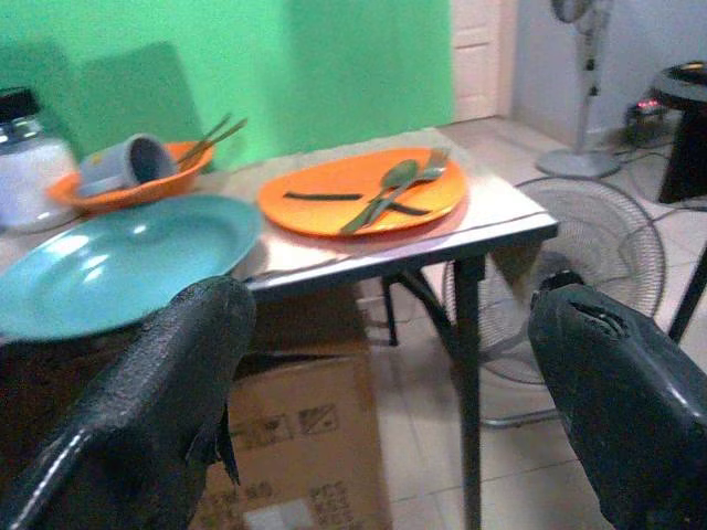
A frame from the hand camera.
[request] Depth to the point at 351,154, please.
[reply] 63.7 centimetres
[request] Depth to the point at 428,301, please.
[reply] 79.9 centimetres
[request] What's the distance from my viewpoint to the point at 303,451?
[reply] 62.8 centimetres
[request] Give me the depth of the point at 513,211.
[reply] 43.4 centimetres
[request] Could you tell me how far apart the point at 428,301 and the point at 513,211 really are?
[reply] 38.4 centimetres
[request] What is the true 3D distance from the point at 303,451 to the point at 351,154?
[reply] 42.1 centimetres
